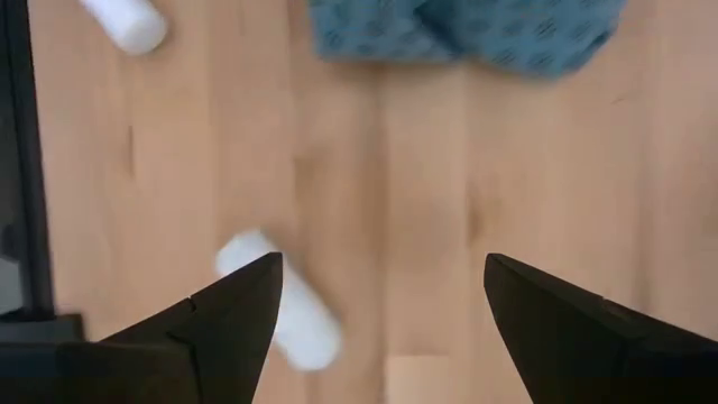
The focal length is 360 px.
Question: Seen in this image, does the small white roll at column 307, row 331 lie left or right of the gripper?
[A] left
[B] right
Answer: [A]

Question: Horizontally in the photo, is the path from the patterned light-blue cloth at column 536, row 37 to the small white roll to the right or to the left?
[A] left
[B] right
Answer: [A]

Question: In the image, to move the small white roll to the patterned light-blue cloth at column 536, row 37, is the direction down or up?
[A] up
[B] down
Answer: [A]

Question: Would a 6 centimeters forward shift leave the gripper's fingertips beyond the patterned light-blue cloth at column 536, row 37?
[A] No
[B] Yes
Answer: [A]

